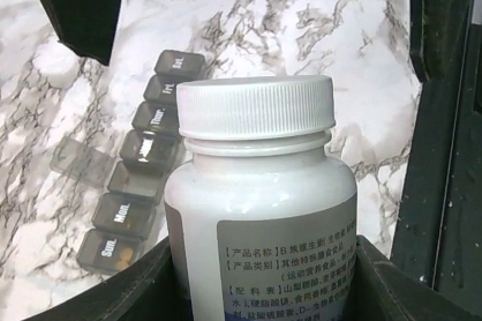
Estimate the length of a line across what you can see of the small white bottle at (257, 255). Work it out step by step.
Physical size ~ 4.5 cm
Edges: (173, 255), (354, 255)
Apparent size = 354 - 173 = 181 px
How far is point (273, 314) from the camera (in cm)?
10.3
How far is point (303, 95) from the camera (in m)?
0.098
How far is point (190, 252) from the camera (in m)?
0.104
